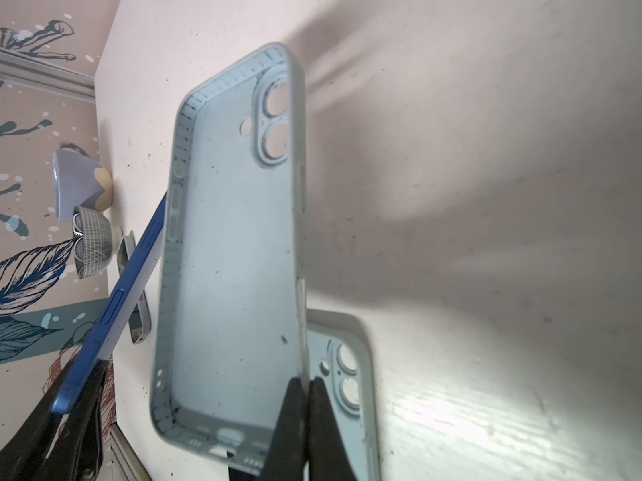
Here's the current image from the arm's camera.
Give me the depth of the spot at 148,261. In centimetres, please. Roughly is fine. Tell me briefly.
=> 15 cm from the camera.
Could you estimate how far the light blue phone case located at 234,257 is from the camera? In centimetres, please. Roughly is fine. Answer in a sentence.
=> The depth is 12 cm.
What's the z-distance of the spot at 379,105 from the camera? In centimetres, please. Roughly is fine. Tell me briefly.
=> Maybe 13 cm.
